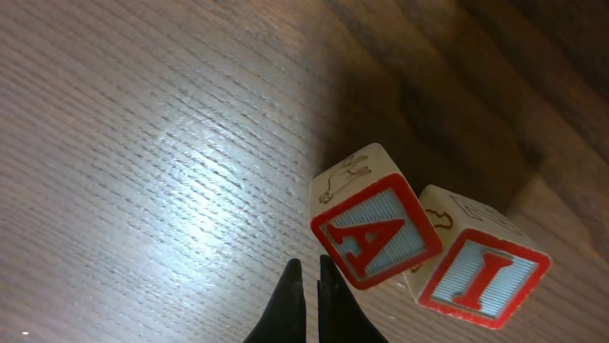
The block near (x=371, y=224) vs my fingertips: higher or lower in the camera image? higher
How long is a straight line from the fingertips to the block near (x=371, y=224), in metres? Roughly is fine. 0.03
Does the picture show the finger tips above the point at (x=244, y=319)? yes
